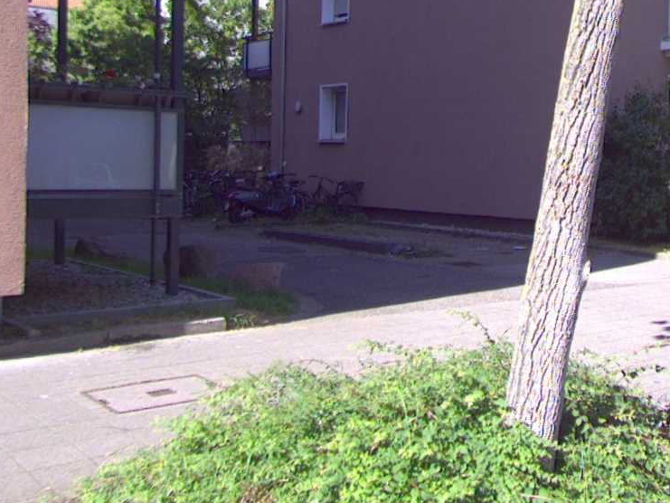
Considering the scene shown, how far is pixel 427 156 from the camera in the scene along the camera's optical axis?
61.7ft

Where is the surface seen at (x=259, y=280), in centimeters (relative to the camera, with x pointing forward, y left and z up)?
(935, 73, -28)

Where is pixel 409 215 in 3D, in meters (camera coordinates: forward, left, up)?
(19.63, -1.68, 0.77)

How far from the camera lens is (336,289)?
10086mm

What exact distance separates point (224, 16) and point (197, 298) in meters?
24.4

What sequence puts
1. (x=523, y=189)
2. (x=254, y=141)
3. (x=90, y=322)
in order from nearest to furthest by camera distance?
(x=90, y=322) < (x=523, y=189) < (x=254, y=141)

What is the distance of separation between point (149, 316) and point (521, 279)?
5.03 meters

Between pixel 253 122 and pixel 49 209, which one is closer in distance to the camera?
pixel 49 209

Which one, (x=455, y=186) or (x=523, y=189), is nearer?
(x=523, y=189)

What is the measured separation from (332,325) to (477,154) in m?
10.5

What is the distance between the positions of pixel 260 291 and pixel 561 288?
12.0 ft

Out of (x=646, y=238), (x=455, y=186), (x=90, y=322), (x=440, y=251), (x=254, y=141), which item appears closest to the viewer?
(x=90, y=322)

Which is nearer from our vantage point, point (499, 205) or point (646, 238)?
point (646, 238)

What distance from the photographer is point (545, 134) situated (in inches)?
638

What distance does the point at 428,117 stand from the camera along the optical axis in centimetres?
1876

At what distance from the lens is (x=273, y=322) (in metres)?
8.07

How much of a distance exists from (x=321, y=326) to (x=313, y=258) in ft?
17.9

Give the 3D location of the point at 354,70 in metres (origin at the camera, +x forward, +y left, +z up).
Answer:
(20.69, -0.50, 4.07)

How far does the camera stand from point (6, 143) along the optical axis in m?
6.33

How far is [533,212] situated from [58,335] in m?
11.3

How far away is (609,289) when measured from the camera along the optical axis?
10.3 meters

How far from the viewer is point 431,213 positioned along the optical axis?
19.1 metres

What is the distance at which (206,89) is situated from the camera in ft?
107
